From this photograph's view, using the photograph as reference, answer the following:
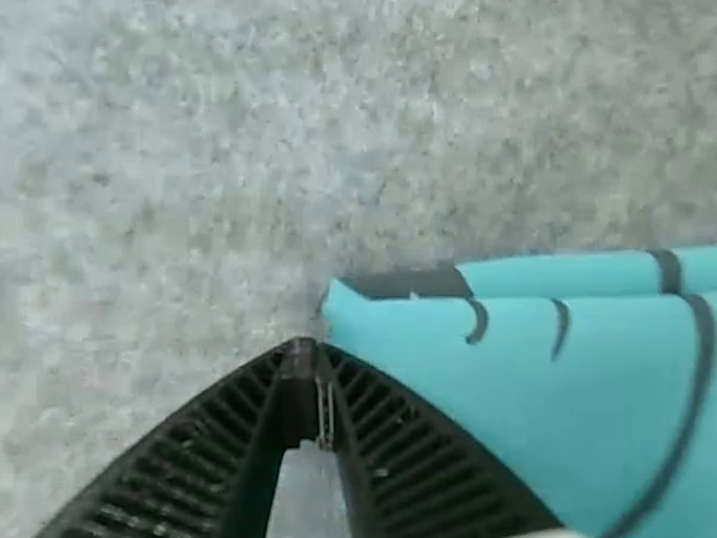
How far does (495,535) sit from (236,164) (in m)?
0.078

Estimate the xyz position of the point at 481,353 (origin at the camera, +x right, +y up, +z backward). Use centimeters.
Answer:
(2.2, -1.5, -12.5)

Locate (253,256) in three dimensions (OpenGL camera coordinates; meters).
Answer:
(-0.020, 0.002, -0.130)

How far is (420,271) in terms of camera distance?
0.433ft

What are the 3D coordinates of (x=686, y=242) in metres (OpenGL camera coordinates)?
(0.064, 0.005, -0.136)

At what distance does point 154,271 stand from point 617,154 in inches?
3.60

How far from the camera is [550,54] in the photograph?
5.07 inches

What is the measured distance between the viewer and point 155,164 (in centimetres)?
12.6

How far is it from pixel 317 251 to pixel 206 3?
0.050 meters

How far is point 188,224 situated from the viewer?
0.129 meters

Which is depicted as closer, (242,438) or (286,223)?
(242,438)

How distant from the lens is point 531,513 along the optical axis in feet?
0.284

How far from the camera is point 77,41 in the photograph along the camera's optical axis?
0.122 meters

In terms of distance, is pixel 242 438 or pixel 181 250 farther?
pixel 181 250

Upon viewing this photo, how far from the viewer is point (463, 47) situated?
127 millimetres

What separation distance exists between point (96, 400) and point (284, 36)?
3.07 inches

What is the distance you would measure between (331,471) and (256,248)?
0.046m

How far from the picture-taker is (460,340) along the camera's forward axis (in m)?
0.125

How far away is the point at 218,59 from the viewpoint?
0.408ft
